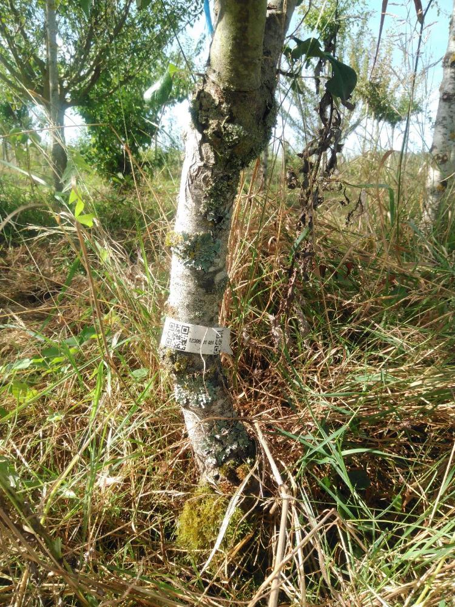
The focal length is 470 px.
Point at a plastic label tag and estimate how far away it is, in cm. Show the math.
Position in the image: (195, 337)
Edges: (162, 332), (229, 342)
Apparent span = sqrt((229 - 162)**2 + (342 - 332)**2) = 68 px
Real span ~ 6.5 cm
Distance from the camera = focal length * real span / apparent span = 470 * 6.5 / 68 = 44.9 cm
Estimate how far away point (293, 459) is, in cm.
50.8
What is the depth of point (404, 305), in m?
0.665
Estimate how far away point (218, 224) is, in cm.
44.7
